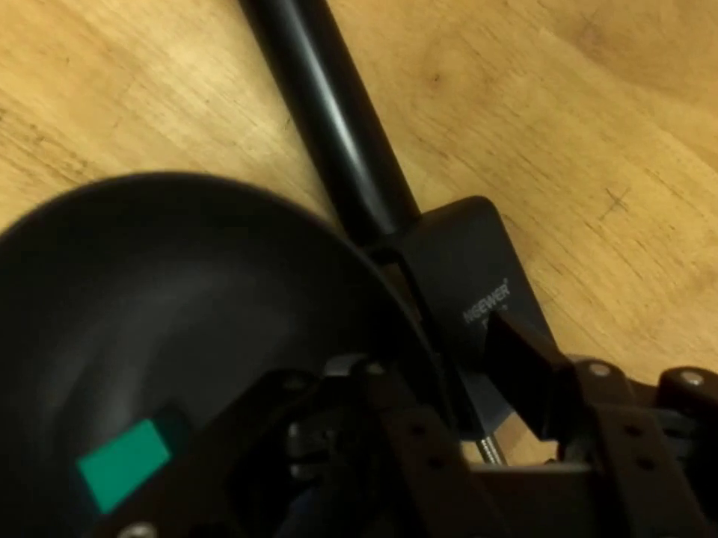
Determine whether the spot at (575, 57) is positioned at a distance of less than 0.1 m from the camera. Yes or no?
no

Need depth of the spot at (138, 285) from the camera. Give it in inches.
7.2 in

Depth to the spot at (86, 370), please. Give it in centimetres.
18.3 cm

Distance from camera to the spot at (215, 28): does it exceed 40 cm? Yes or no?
no

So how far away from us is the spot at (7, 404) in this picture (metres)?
0.166 m

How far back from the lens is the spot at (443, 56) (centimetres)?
22.3 cm

